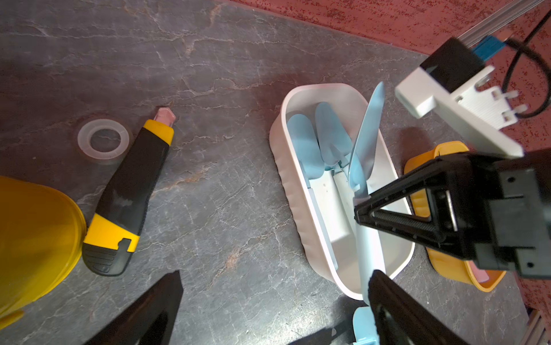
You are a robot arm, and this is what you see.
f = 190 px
fingertip-to-white storage box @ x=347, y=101 distance: 27.6cm
gripper approach distance the yellow cup @ x=50, y=214: 4.5cm
the yellow cup @ x=50, y=214 left or right of hand: left
